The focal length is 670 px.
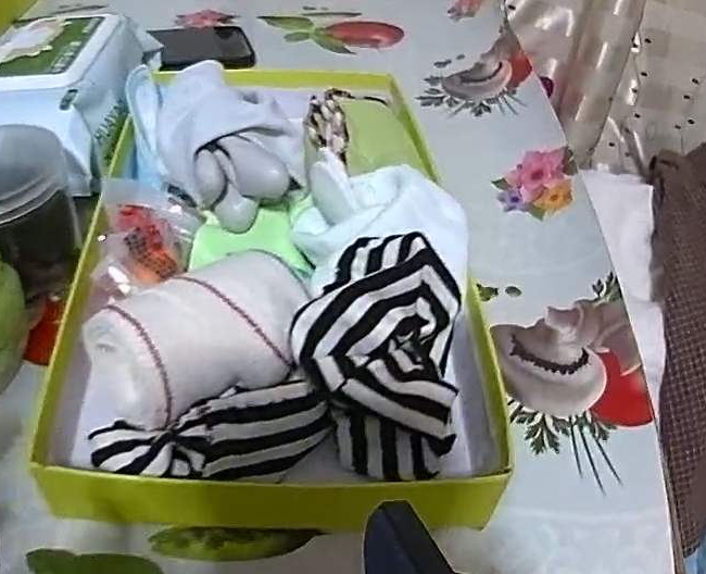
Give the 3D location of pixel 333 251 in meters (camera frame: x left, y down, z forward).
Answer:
(0.007, -0.013, 0.249)

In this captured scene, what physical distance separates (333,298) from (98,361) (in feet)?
0.274

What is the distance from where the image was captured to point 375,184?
0.869 ft

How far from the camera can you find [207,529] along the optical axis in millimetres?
207

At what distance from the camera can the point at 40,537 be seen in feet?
0.635

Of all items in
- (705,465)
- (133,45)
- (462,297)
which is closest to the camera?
(462,297)

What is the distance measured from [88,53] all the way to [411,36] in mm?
301

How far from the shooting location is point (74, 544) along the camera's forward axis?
0.194m

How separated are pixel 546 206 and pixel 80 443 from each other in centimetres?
26.1

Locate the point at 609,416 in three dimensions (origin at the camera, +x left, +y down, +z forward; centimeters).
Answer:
(-10.7, 4.9, 25.5)

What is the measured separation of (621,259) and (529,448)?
404mm

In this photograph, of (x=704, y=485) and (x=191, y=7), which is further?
(x=191, y=7)

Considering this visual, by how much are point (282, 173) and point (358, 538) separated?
0.450 ft

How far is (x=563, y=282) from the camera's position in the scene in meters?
0.312

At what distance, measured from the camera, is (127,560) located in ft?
0.635

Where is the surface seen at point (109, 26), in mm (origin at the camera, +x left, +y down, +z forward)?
(138, -160, 361)

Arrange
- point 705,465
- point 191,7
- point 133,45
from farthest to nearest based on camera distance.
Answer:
1. point 191,7
2. point 705,465
3. point 133,45

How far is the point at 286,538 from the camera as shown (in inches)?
8.20

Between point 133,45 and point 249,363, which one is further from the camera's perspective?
point 133,45

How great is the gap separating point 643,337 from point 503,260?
27.3 cm

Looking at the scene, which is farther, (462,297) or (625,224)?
(625,224)

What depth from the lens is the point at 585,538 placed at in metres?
0.218

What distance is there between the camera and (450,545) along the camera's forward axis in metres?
0.212
